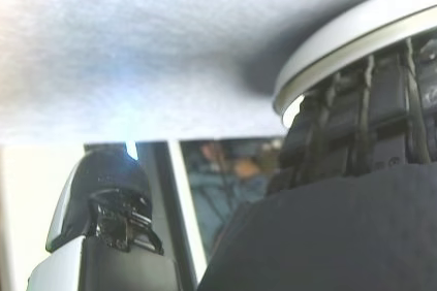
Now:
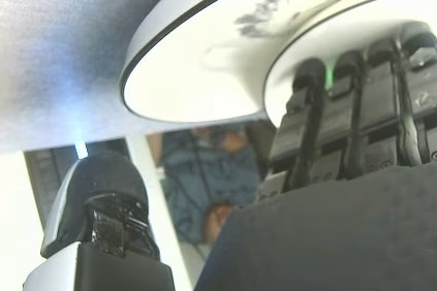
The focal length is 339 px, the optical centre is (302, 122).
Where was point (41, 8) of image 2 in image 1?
[261, 23]
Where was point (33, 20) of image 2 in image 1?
[250, 30]
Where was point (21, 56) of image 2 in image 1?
[222, 55]
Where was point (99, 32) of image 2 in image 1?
[274, 43]
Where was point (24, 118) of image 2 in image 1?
[176, 106]
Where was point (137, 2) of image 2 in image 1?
[310, 24]
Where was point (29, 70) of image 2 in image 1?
[215, 66]
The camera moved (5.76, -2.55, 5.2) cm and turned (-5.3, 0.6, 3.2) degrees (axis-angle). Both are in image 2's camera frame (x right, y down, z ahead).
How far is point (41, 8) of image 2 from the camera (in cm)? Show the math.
Same point in image 1: (261, 23)
Lens distortion: small
Without the rotation = (261, 23) rotated by (5.3, -0.6, -3.2) degrees = (249, -10)
Disparity in x = 249 − 41 = 208 px
Pixels from centre = 249 − 302 = -53 px
Depth = (focal length × move right − pixels from centre × move ahead) ÷ disparity = (339 × 5.76 − (-53) × 5.2) ÷ 208 = (1952.64 − (-275.6)) ÷ 208 = 2228.24 ÷ 208 = 10.7 cm
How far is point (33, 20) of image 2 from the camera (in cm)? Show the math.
Same point in image 1: (250, 30)
Lens distortion: small
Without the rotation = (250, 30) rotated by (5.3, -0.6, -3.2) degrees = (239, -2)
Disparity in x = 239 − 33 = 206 px
Pixels from centre = 239 − 302 = -63 px
Depth = (focal length × move right − pixels from centre × move ahead) ÷ disparity = (339 × 5.76 − (-63) × 5.2) ÷ 206 = (1952.64 − (-327.6)) ÷ 206 = 2280.24 ÷ 206 = 11.1 cm
